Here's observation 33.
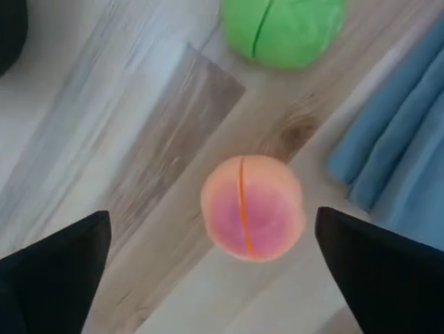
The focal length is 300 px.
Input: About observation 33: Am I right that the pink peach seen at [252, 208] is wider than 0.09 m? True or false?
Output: false
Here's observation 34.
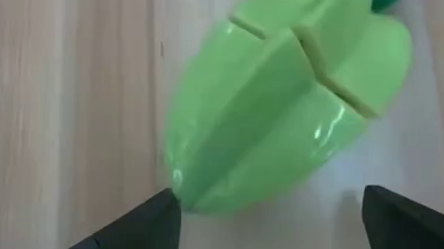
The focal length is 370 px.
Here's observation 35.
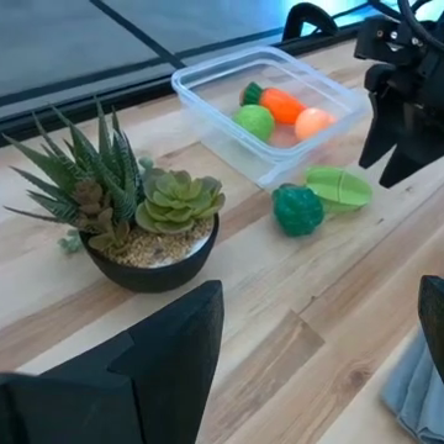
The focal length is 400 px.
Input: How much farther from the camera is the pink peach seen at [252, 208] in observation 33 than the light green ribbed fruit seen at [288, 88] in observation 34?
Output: 0.043 m
